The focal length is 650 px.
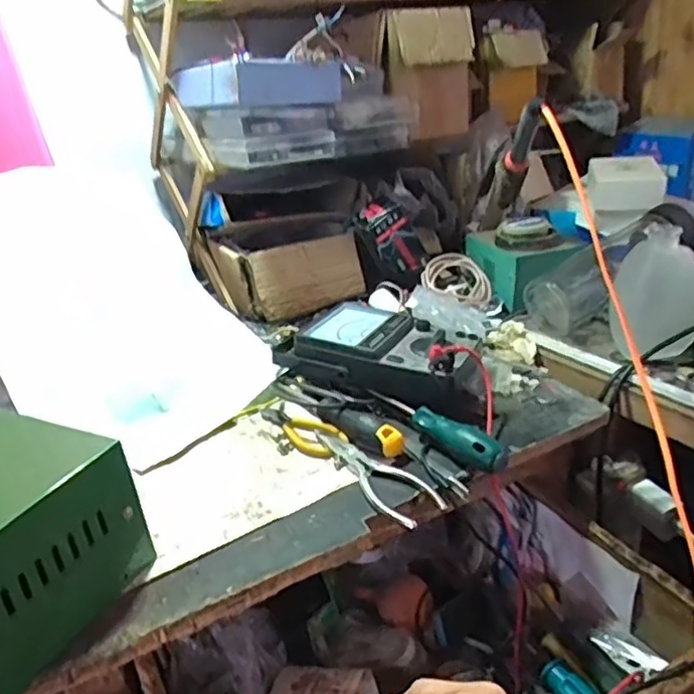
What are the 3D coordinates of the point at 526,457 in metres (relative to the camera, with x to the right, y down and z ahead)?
(0.155, 0.095, 0.559)

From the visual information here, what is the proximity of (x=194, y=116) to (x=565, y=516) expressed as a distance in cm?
62.5

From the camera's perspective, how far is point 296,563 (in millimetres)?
458

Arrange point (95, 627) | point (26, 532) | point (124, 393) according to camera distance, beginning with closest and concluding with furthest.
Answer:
point (26, 532)
point (95, 627)
point (124, 393)

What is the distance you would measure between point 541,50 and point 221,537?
2.636ft

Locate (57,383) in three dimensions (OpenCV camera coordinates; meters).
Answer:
(-0.278, 0.035, 0.621)

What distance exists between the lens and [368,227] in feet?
2.56

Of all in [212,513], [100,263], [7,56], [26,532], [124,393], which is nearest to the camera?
[26,532]

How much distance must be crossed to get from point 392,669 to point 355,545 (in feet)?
0.48

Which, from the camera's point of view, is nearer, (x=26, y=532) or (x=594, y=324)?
(x=26, y=532)

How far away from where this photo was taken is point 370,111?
792 millimetres

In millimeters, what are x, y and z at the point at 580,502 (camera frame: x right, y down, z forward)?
(242, 161, 671)

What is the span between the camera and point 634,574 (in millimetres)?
537

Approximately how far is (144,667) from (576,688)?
1.113 feet

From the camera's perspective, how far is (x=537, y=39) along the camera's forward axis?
0.91 meters

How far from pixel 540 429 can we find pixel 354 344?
0.621 ft

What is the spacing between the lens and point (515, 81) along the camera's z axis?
0.94 meters

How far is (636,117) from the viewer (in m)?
1.06

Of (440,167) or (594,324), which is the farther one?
(440,167)

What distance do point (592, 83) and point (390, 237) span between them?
463 mm

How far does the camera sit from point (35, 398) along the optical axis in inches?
23.83

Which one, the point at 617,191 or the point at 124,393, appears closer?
the point at 124,393

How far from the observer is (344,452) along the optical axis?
1.835ft
